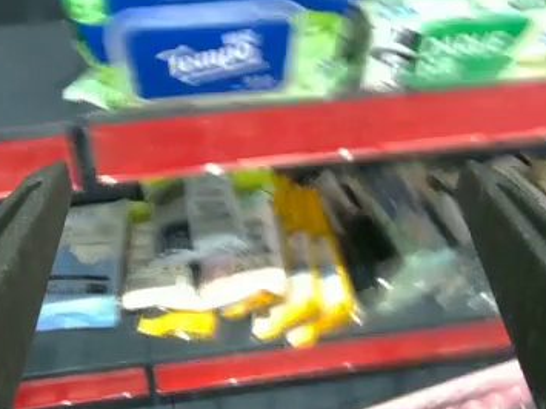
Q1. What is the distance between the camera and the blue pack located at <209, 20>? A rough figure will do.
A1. Roughly 11 in.

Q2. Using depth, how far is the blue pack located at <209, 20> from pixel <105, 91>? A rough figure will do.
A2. Close to 3 in.

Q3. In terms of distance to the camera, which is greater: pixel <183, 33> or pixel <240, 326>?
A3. Pixel <240, 326>, it's more distant.

